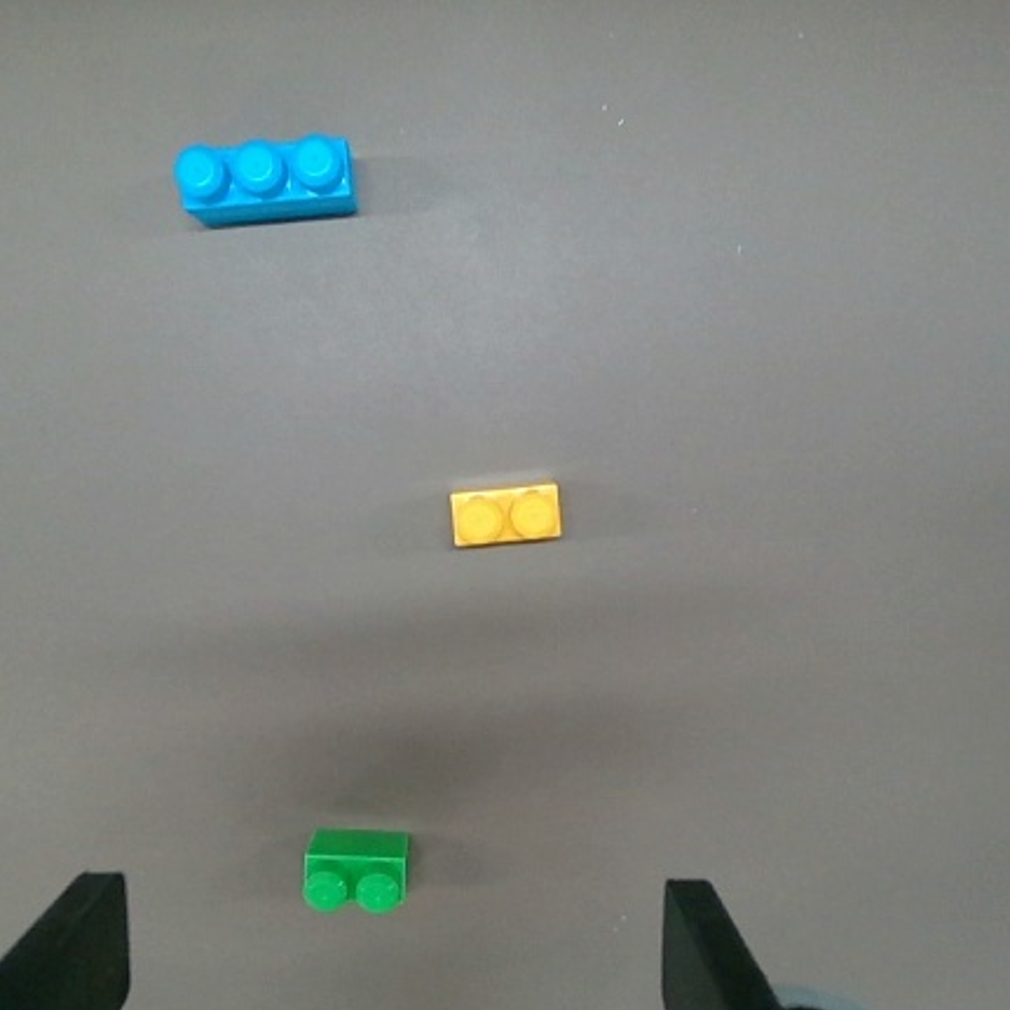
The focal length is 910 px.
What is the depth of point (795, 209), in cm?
53.9
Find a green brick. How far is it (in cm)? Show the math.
Position in the image: (355, 870)
Endpoints: (303, 868), (408, 872)
Span in the image = √((408 - 303)² + (872 - 868)²) = 105 px
True span ≈ 6.5 cm
Distance = focal length × true span / span in the image = 910 × 6.5 / 105 = 56.3 cm
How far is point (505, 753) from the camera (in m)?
0.589
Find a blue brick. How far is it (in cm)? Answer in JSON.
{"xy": [265, 176], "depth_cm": 48.5}
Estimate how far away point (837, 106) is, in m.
0.530
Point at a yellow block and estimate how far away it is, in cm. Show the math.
Position in the image: (509, 519)
Endpoints: (450, 520), (560, 510)
Span in the image = √((560 - 450)² + (520 - 510)²) = 110 px
True span ≈ 6.4 cm
Distance = focal length × true span / span in the image = 910 × 6.4 / 110 = 52.9 cm
